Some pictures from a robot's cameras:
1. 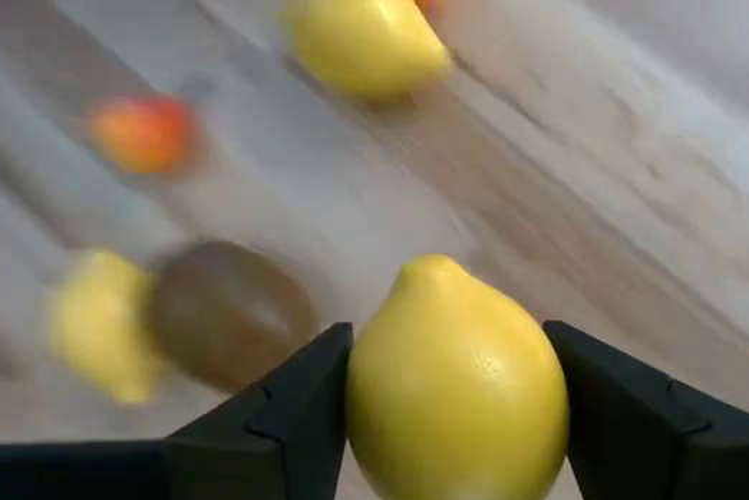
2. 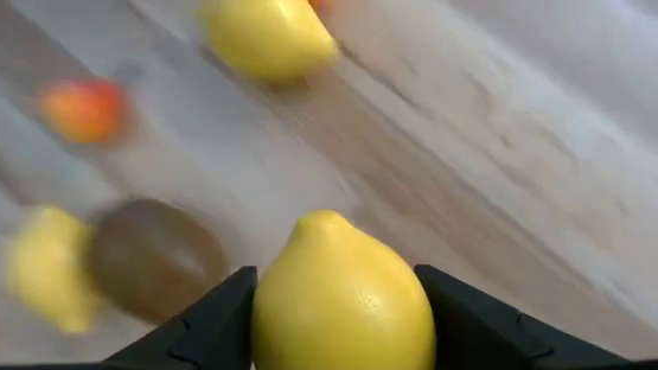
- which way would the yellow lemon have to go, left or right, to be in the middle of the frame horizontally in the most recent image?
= right
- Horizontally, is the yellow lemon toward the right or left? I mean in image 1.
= left
